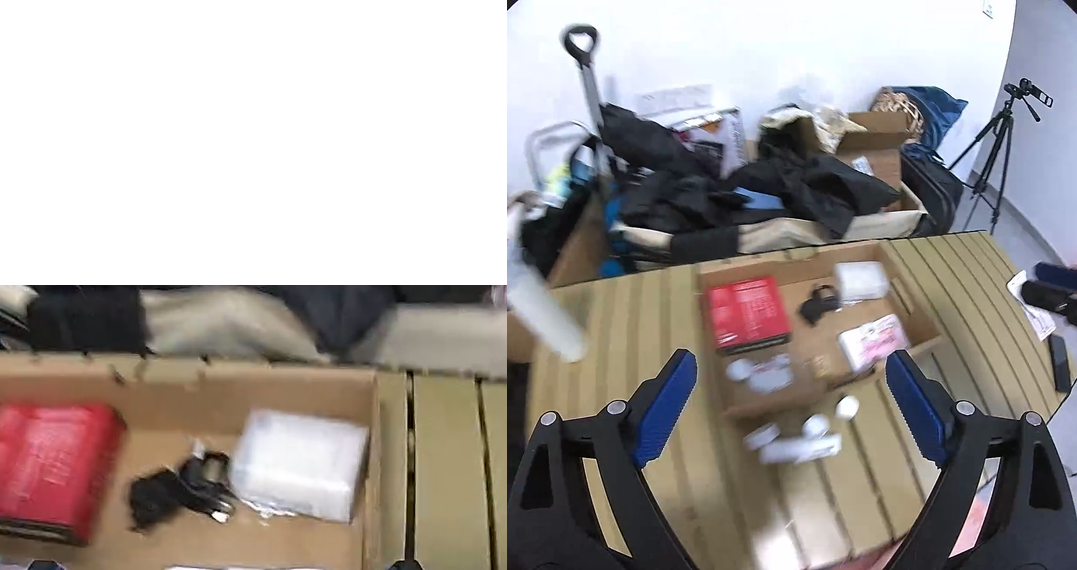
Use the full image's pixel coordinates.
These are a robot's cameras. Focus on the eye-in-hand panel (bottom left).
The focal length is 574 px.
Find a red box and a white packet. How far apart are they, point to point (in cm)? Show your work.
Red box: pixel (41, 473), depth ≈ 40.2 cm
White packet: pixel (302, 464), depth ≈ 37.3 cm
Gap in the image plane ≈ 18.5 cm
Depth gap = 40.2 - 37.3 = 2.9 cm
Straight-line distance = √(gap in the image plane² + depth gap²) = √(18.5² + 2.9²) = 18.7 cm
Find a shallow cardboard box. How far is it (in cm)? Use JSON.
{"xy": [376, 459], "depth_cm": 34.3}
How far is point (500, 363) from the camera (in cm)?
47.9
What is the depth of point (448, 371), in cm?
46.0
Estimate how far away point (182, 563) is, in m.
0.382
